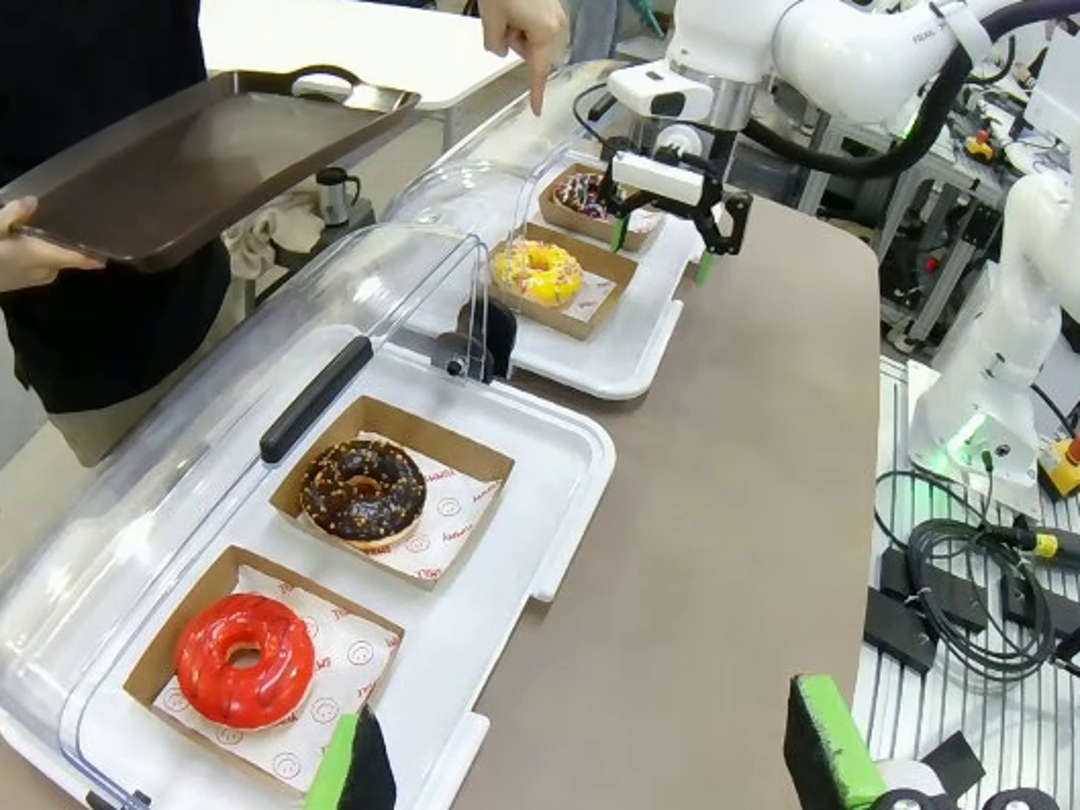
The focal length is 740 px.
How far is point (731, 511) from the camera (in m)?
0.615
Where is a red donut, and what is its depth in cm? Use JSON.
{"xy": [256, 696], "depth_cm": 42.1}
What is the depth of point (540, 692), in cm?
49.2
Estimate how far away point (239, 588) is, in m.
0.494
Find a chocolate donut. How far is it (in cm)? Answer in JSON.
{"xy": [364, 488], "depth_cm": 53.6}
